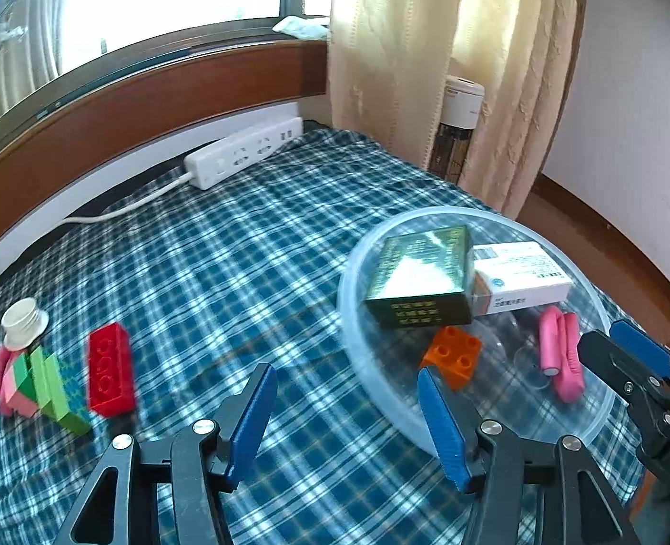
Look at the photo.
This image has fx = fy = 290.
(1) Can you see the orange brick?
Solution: yep
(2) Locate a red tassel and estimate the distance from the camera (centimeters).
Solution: I don't see a red tassel.
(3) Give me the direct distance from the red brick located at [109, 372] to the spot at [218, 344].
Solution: 8.3 cm
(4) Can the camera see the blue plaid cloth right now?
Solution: yep
